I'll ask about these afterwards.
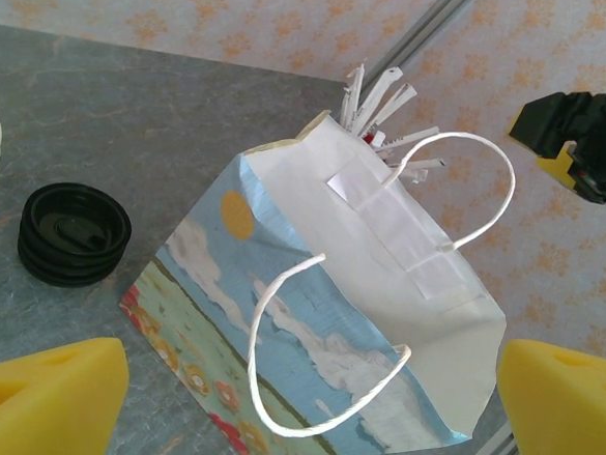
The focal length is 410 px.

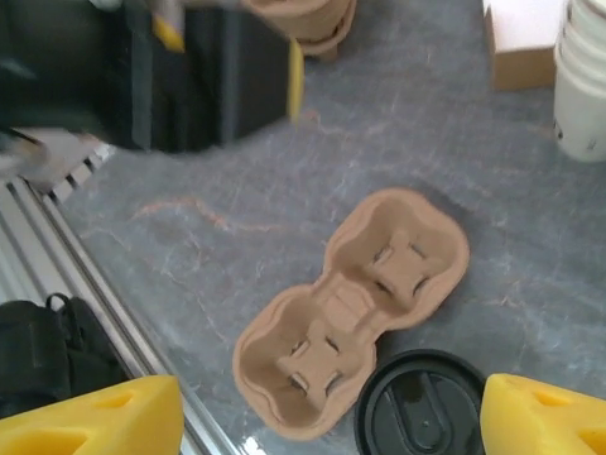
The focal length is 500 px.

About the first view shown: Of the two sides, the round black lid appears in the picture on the left.
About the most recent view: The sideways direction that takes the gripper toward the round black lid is right.
